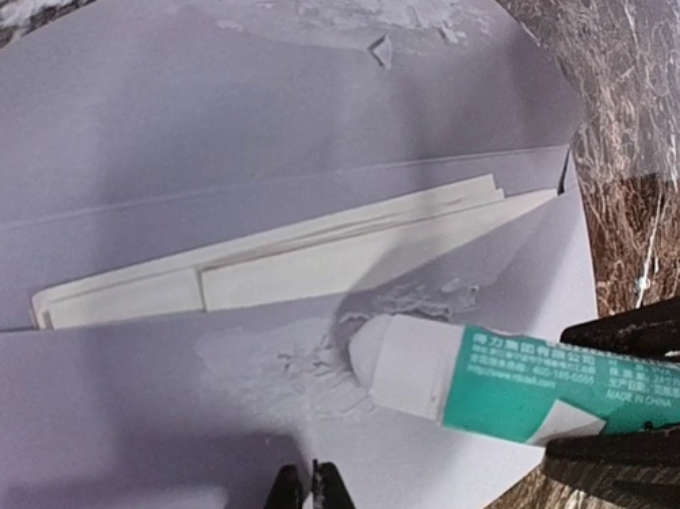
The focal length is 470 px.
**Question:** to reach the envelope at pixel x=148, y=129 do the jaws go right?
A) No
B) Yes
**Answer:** A)

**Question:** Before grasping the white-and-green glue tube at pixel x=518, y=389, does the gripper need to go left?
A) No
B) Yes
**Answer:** A)

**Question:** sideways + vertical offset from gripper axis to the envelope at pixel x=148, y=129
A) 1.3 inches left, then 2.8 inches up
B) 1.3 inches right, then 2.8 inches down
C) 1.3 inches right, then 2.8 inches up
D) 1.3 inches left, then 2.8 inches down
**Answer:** A)

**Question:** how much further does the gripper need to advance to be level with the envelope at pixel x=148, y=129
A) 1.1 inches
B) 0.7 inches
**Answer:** A)

